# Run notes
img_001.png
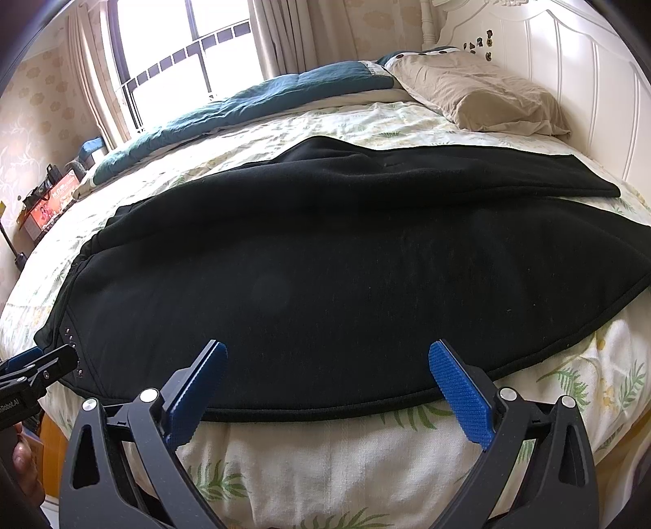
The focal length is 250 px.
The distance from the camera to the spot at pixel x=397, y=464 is 87 mm.
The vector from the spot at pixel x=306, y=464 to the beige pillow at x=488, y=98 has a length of 612 mm.
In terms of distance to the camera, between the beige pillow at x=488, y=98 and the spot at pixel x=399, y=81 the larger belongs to the spot at pixel x=399, y=81.
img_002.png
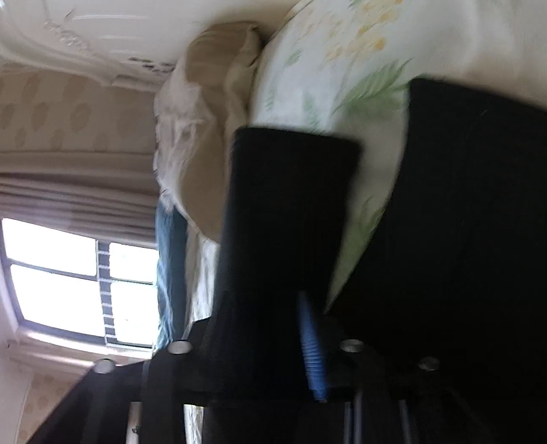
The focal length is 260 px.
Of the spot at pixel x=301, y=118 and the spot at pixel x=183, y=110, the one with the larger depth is the spot at pixel x=183, y=110.
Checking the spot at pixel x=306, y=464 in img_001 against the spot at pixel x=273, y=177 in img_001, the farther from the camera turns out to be the spot at pixel x=273, y=177 in img_001.
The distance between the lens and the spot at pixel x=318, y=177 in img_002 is 121 mm.
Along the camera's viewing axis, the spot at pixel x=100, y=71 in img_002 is 683 mm out.
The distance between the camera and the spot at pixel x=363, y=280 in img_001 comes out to 155 mm.
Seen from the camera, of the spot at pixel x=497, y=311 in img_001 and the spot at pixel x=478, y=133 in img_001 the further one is the spot at pixel x=478, y=133 in img_001.
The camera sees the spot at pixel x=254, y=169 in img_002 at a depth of 122 mm.
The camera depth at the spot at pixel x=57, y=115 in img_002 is 1158 mm.
